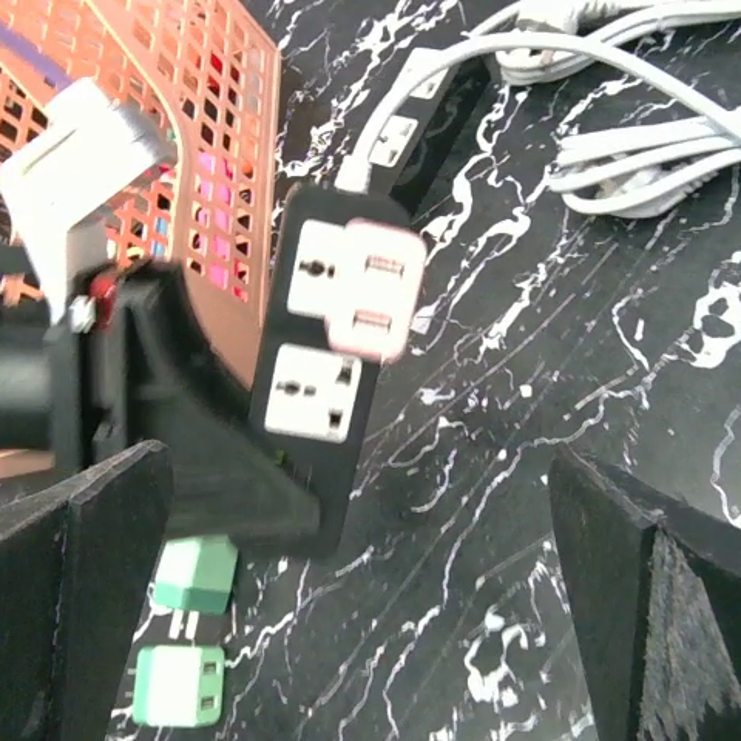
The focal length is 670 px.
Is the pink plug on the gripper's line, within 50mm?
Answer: Yes.
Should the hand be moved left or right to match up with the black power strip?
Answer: Left.
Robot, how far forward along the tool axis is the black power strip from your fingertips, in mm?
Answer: 85mm.
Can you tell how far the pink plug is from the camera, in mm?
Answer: 222mm.
